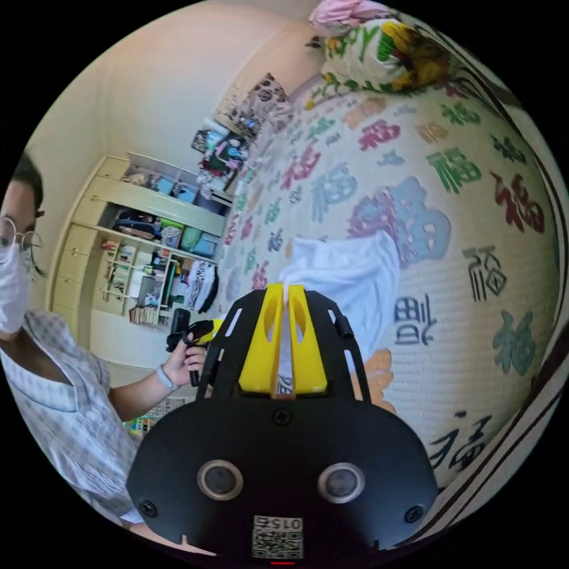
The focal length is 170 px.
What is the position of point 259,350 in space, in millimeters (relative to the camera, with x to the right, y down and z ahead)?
(-11, 28, 72)

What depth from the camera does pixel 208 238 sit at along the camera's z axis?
2832mm

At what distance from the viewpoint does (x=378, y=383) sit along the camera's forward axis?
0.221 m

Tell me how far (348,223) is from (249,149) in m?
1.747

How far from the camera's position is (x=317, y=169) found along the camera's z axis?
46.8 centimetres

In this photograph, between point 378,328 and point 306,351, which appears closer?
point 306,351

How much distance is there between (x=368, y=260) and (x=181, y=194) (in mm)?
3641

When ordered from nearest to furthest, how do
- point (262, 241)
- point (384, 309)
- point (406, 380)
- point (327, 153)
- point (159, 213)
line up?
point (406, 380) → point (384, 309) → point (327, 153) → point (262, 241) → point (159, 213)

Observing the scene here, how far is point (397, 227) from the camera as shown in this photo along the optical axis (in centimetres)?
25.0

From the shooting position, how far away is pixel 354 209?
1.090 feet

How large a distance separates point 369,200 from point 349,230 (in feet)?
0.268

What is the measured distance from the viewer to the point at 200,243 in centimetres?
275.7

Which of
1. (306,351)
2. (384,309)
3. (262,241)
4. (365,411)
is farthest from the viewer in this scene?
(262,241)

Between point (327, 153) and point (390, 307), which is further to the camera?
point (327, 153)

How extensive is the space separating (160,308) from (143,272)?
0.866 meters

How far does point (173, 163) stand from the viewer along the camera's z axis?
208.9 centimetres

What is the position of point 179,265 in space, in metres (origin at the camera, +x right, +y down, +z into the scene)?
(-1.795, -0.387, 2.559)

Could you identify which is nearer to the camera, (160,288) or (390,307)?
(390,307)

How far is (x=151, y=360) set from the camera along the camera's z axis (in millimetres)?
2394

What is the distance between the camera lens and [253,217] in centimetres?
81.5

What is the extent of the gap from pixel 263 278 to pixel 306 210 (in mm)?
265

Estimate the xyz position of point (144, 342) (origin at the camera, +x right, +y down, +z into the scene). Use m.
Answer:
(-2.572, 0.998, 2.353)

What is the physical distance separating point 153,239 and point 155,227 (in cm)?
23.8
